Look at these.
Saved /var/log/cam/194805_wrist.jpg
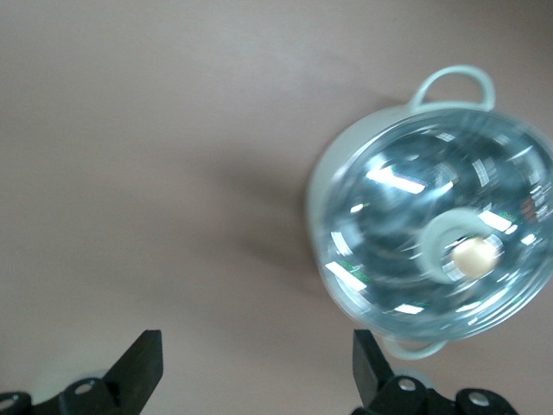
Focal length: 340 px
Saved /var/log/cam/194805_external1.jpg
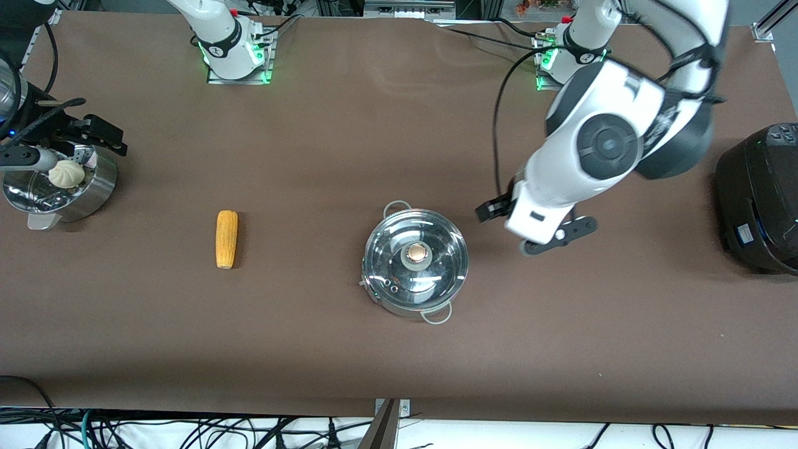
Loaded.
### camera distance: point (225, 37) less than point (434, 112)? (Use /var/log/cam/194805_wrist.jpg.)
no

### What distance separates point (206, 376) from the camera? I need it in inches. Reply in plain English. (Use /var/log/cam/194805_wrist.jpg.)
Along the camera's viewing axis, point (206, 376) is 21.2 inches out.

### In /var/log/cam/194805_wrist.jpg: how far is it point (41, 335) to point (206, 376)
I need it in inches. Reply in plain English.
The vector from point (41, 335) to point (206, 376) has a length of 10.4 inches.

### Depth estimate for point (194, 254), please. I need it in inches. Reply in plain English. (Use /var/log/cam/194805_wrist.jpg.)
The distance from the camera to point (194, 254) is 18.9 inches.

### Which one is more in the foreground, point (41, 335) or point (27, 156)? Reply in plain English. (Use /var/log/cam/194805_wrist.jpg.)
For point (41, 335) versus point (27, 156), closer to the camera is point (27, 156).

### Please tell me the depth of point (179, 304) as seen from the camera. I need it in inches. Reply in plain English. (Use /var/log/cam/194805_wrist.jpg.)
The estimated depth of point (179, 304) from the camera is 19.8 inches.

